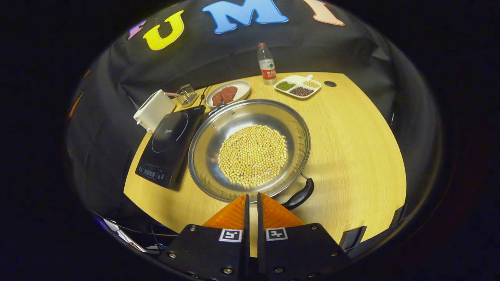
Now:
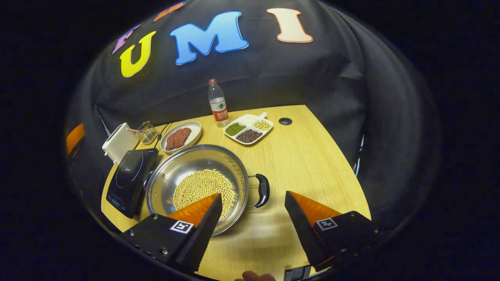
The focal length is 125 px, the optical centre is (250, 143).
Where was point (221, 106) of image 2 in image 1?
[271, 66]
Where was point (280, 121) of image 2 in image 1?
[325, 83]
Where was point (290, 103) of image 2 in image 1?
[331, 71]
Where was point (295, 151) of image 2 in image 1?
[344, 108]
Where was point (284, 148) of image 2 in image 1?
[335, 105]
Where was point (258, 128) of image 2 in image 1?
[308, 86]
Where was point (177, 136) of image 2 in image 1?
[224, 93]
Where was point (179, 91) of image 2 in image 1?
[220, 55]
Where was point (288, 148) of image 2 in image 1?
[338, 105]
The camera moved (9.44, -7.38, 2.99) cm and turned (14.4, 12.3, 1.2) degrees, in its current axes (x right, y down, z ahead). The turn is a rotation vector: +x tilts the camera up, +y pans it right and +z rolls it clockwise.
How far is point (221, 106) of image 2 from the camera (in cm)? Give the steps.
In image 1: (271, 66)
Lens distortion: too large to triangulate
Depth by eye ≈ 45.3 cm
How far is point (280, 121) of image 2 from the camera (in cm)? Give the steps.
In image 1: (325, 83)
Lens distortion: too large to triangulate
Depth by eye ≈ 48.6 cm
